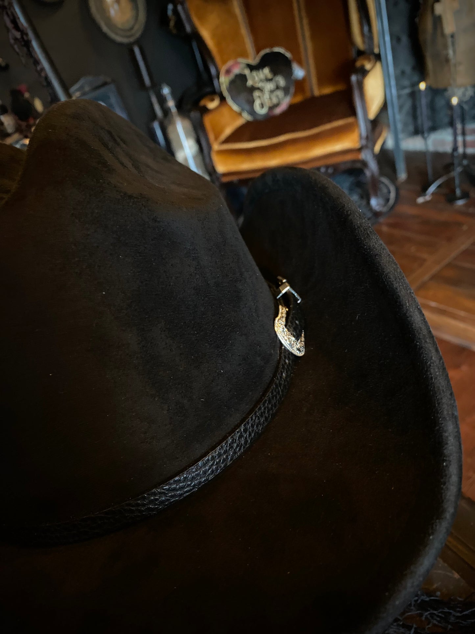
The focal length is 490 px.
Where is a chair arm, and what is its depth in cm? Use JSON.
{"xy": [362, 106], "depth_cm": 160.8}
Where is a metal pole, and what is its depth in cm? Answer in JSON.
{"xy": [425, 130], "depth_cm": 173.7}
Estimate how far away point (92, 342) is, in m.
0.58
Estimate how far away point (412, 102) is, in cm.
216.3
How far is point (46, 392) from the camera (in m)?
0.58
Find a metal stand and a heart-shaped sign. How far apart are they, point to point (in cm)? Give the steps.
Metal stand: pixel (456, 160), depth ≈ 164.9 cm
Heart-shaped sign: pixel (259, 84), depth ≈ 180.2 cm
Gap across the image ≈ 73.4 cm
Depth gap = 180.2 - 164.9 = 15.3 cm
Distance = sqrt(gap across the image^2 + depth gap^2) = sqrt(73.4^2 + 15.3^2) = 75.0 cm
